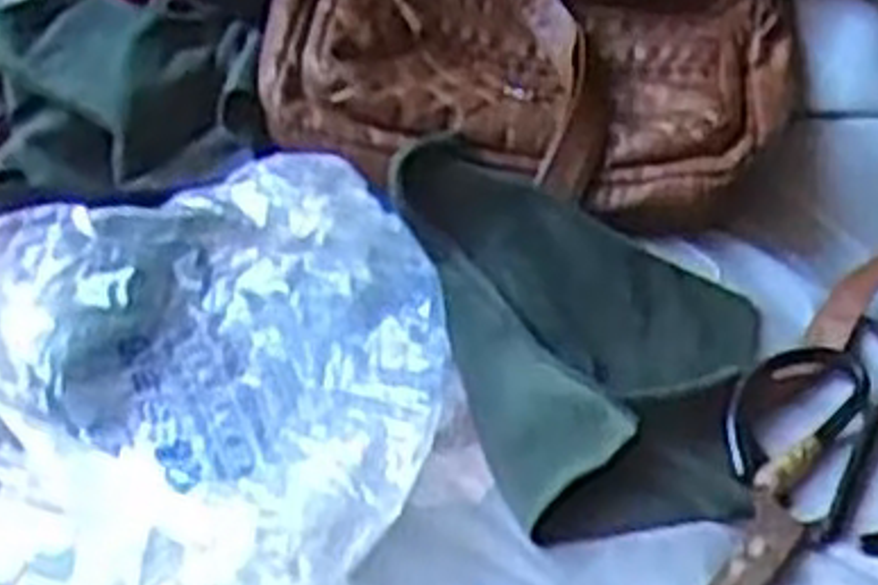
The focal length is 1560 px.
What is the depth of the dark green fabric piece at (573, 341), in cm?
76.4
